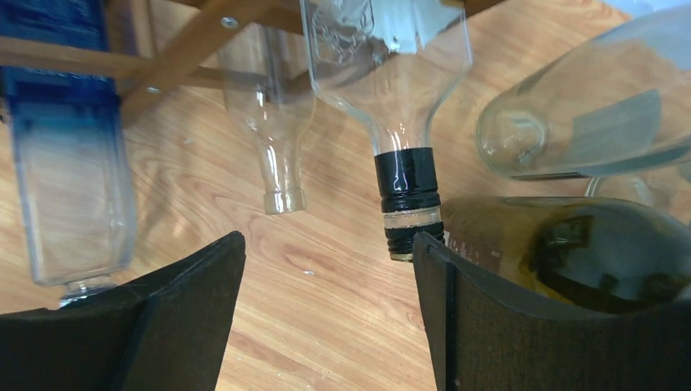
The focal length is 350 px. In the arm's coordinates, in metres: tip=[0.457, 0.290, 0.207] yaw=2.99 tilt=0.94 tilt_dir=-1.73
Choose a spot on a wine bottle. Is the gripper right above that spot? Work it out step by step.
Wine bottle: at (596, 252)
Going straight down, the gripper lands at: (334, 229)
Offset right in the image ≈ 0.100 m
Offset up in the image ≈ -0.003 m
Image right, in the arm's axes = (cos(yaw), sin(yaw)) = (cos(2.99), sin(2.99)) = (-0.989, 0.151)
Image up, in the arm's axes = (-sin(yaw), cos(yaw)) = (-0.151, -0.989)
Move = offset right × image right + offset up × image up = 0.100 × (-0.989, 0.151) + (-0.003) × (-0.151, -0.989) = (-0.098, 0.018) m
Goal = tip + move = (0.457, 0.290) + (-0.098, 0.018) = (0.359, 0.308) m
Length of the move = √((-0.098)² + 0.018²) = 0.100 m
Lined up (within 0.02 m)? 0.100 ≥ 0.02, so no
